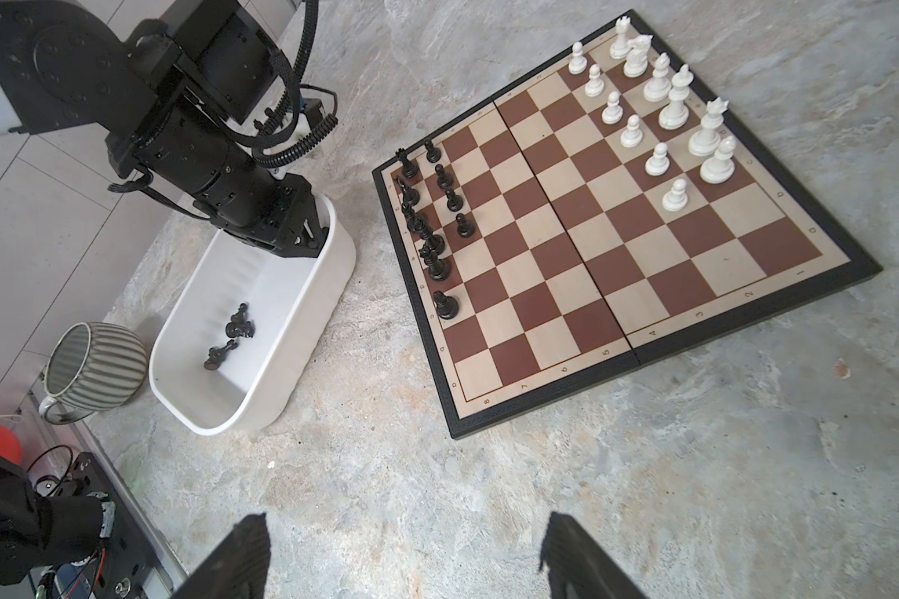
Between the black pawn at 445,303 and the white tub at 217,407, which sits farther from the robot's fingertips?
white tub

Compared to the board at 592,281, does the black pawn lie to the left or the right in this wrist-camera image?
left

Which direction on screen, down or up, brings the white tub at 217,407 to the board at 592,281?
up

